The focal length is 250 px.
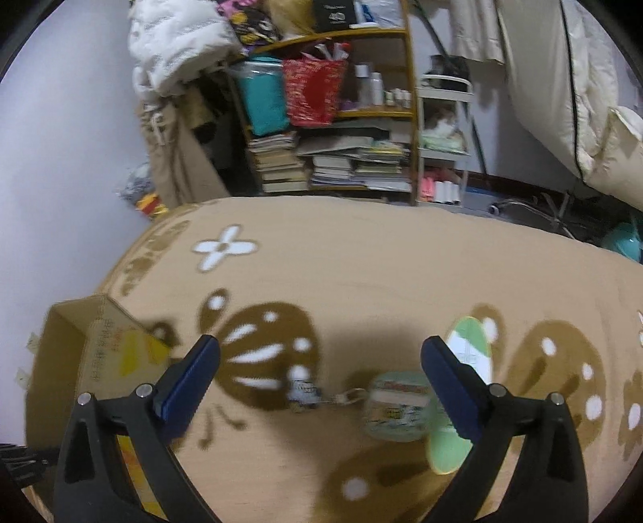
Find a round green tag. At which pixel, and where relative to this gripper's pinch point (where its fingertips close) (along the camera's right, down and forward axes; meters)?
[396, 406], offset (0.056, 0.066, 0.028)

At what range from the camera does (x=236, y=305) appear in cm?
26.4

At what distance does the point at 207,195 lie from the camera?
1.031 metres

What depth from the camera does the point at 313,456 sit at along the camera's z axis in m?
0.157

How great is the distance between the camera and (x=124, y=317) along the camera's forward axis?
0.172m

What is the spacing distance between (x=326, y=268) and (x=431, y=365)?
7.94 inches

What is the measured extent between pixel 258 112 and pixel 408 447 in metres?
1.011

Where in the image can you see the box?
[76,362]

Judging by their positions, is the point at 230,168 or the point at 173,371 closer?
the point at 173,371

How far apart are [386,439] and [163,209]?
1.223 meters

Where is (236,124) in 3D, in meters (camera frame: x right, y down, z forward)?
(-0.382, -0.658, 0.960)

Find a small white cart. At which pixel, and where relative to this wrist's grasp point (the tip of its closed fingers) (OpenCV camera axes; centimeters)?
(442, 136), offset (44.9, -51.6, 61.0)

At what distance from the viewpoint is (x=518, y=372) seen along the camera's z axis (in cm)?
16.1

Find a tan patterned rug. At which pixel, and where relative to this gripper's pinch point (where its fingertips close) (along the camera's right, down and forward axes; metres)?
[382,272], offset (0.068, -0.031, 0.141)

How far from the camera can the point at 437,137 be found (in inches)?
29.33

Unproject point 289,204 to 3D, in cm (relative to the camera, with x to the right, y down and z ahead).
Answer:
(-4.9, -10.2, 39.3)

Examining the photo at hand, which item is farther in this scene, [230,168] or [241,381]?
[230,168]

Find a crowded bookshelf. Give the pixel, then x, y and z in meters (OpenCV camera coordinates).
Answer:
(332,132), at (0.053, -0.559, 0.917)

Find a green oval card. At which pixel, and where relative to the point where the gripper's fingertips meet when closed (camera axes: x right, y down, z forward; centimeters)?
(477, 359), offset (14.0, 4.5, 5.0)

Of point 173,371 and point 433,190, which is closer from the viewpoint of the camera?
point 173,371

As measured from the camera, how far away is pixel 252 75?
2.176 feet

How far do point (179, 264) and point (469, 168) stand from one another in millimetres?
1288

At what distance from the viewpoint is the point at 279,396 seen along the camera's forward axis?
195 millimetres
